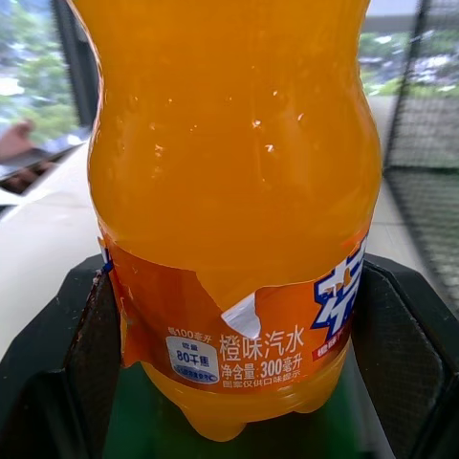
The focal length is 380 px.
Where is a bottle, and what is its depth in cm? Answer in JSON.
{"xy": [235, 162], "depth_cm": 6.0}
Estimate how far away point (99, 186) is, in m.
0.069
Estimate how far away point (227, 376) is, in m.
0.076
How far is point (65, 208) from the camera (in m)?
0.352
